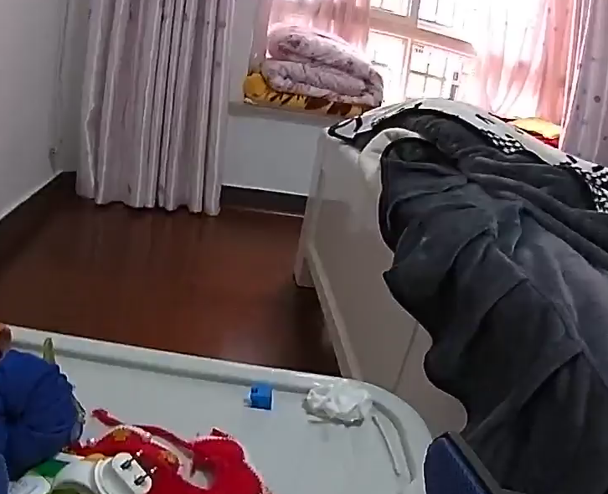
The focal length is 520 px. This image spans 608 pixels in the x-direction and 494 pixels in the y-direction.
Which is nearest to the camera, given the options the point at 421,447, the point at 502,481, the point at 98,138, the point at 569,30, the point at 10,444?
the point at 10,444

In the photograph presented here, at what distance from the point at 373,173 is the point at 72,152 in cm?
148.3

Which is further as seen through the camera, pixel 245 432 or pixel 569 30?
pixel 569 30

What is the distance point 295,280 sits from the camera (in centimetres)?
161.3

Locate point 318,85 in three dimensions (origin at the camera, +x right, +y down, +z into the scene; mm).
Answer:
(74, -649, 2011)

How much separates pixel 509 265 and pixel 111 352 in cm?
38.6

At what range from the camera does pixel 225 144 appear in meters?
1.953

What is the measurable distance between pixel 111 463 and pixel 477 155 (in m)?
0.695

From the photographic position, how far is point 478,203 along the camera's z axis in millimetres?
636

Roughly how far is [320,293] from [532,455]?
2.944 feet

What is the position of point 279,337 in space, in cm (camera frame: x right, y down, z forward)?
(-6.1, 22.9, 129.8)

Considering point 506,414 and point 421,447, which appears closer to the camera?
point 506,414

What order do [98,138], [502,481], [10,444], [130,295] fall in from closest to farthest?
[10,444], [502,481], [130,295], [98,138]

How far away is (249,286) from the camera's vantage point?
152.3 cm

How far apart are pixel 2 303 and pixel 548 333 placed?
4.168 feet

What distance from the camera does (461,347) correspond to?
1.541 ft

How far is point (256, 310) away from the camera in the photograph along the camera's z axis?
1399 millimetres

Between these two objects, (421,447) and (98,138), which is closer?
(421,447)

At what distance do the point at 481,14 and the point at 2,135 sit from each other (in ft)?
8.170

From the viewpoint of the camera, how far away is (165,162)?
191.0 centimetres

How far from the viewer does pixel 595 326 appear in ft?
1.223

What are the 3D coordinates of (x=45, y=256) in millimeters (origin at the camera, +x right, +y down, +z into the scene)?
(-797, 18, 1457)

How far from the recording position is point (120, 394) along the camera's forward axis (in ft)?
1.352
